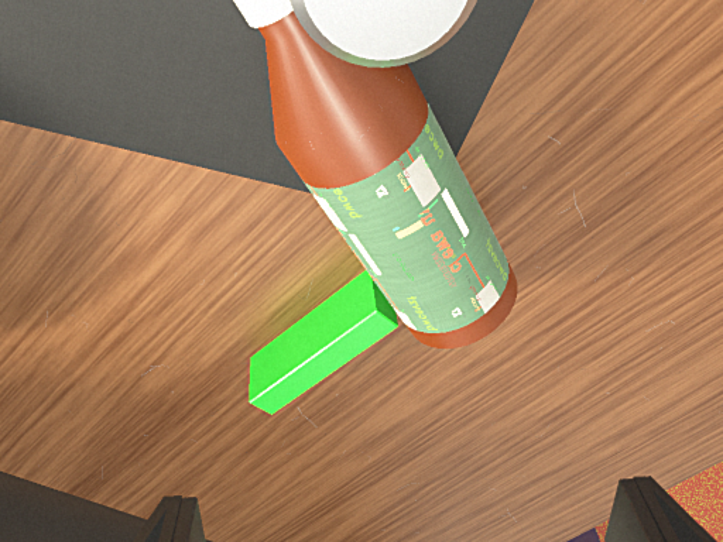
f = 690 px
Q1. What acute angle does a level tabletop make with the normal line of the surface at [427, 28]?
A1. 90°.

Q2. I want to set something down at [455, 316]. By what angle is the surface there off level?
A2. 1°.

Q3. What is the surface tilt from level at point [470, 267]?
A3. 33°.

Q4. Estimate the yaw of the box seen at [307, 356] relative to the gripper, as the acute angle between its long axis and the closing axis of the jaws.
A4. 43°.

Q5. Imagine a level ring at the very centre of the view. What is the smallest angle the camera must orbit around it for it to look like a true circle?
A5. 42°.

